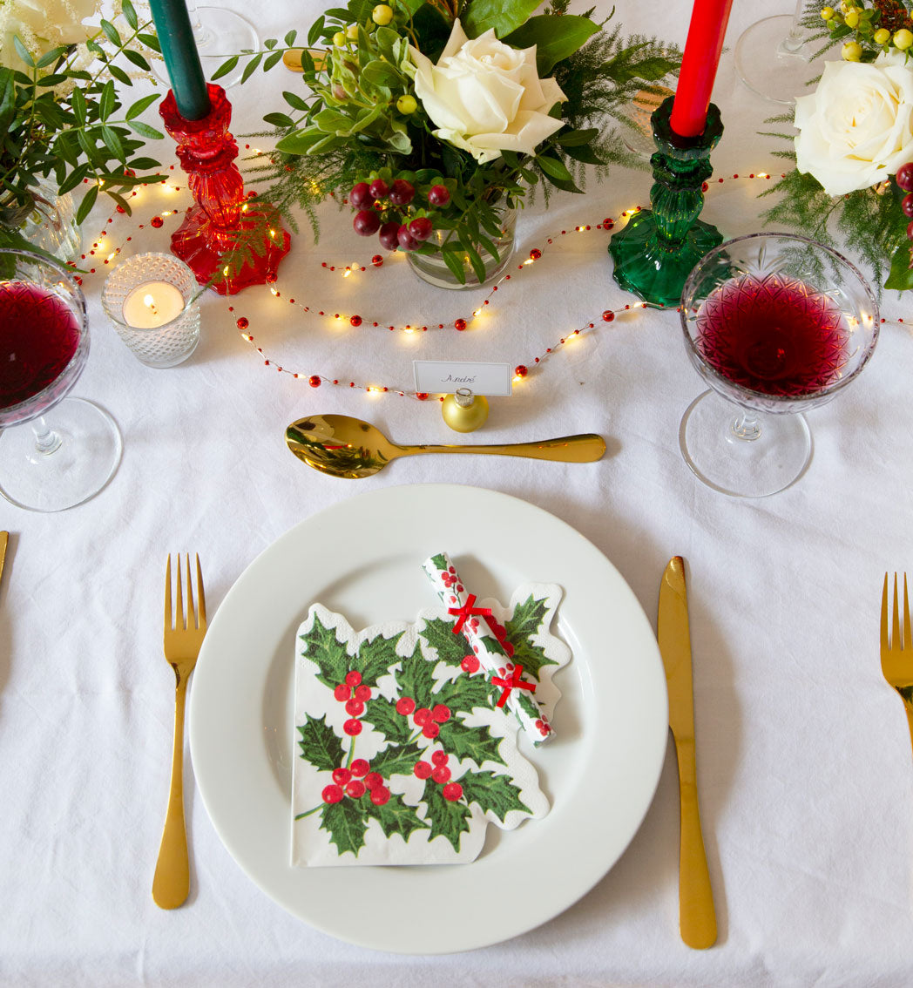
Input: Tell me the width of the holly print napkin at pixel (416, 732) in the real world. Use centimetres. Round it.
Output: About 17 cm across.
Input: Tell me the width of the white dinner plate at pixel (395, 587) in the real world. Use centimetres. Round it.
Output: About 27 cm across.
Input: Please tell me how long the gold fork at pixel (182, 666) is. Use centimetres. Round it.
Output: That's around 20 cm.
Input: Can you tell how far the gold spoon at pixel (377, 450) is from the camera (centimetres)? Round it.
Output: The depth is 86 cm.
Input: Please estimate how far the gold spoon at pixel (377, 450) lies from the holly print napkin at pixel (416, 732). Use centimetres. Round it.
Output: About 19 cm.
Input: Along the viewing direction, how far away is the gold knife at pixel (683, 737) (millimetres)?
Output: Roughly 764 mm from the viewpoint.
